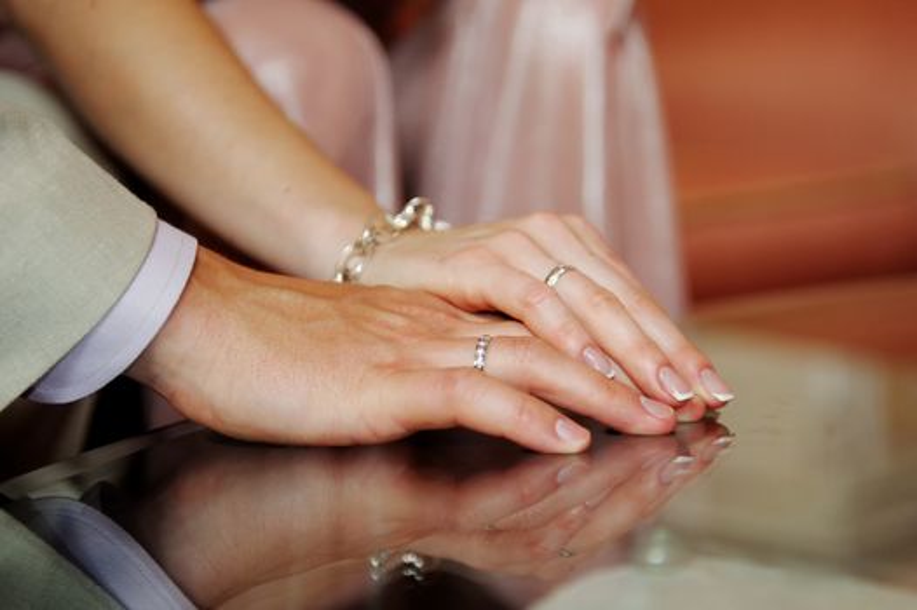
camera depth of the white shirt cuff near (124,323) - 78.1 cm
